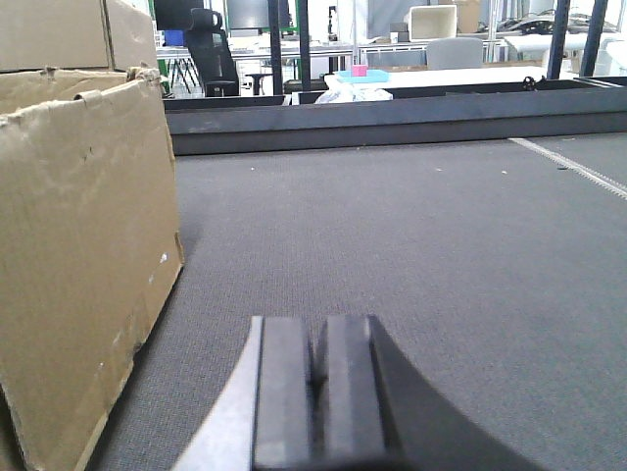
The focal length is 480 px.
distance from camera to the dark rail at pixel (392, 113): 37.0 inches.
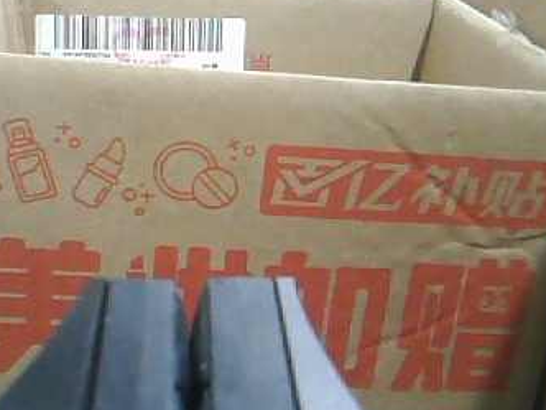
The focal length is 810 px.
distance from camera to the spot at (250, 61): 15.0 inches.
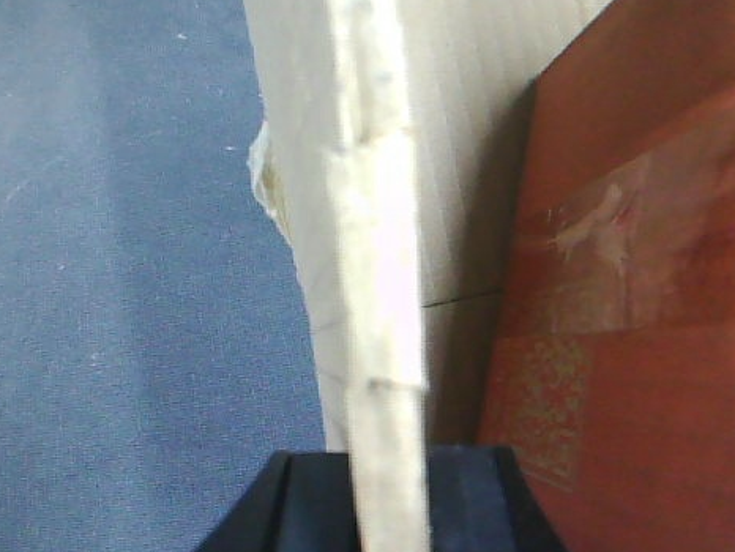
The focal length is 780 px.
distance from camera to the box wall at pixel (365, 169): 3.3 inches.
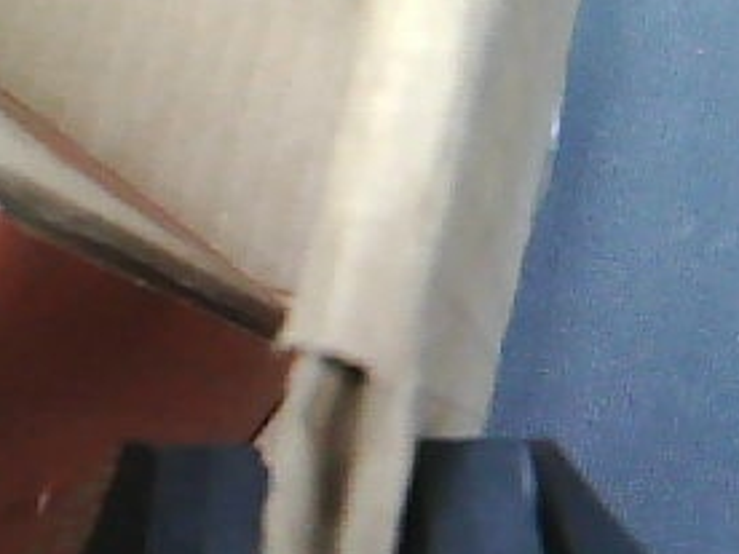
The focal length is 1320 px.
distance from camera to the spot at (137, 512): 3.9 inches.
